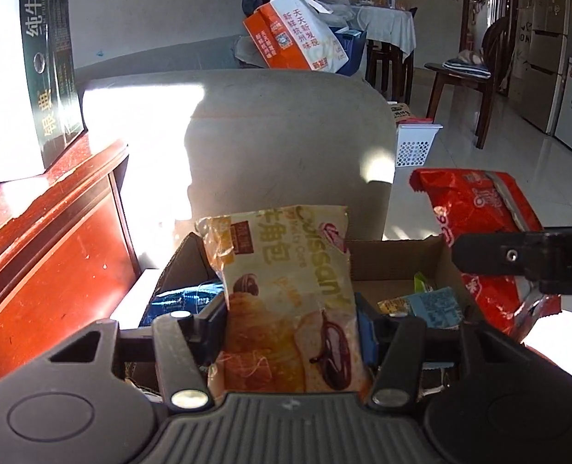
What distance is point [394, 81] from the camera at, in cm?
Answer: 222.4 cm, roughly.
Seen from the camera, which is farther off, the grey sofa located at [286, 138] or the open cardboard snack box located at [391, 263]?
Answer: The farther one is the open cardboard snack box.
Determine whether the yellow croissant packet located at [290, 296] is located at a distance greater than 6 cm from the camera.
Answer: Yes.
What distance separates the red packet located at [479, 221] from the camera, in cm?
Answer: Roughly 13.8 cm from the viewpoint.
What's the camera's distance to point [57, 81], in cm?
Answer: It's 25.5 cm away.
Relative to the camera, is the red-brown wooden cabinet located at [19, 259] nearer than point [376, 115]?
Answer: Yes.
